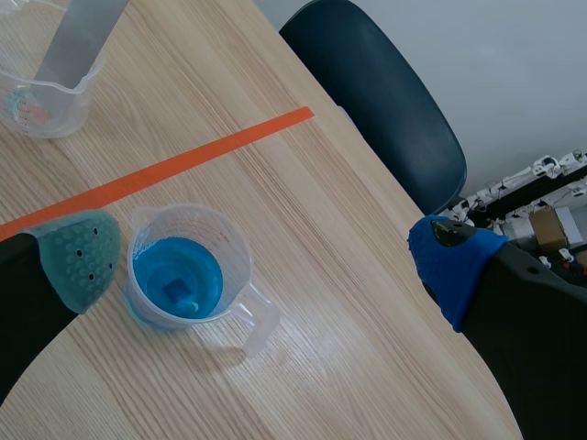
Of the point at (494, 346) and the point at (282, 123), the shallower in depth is the point at (494, 346).
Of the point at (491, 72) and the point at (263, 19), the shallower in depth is the point at (263, 19).
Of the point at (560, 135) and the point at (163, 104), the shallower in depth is the point at (163, 104).
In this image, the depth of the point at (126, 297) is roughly 31.3 cm.
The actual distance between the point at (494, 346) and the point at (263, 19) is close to 63.2 cm.
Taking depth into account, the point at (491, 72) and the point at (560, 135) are 48.6 cm apart.
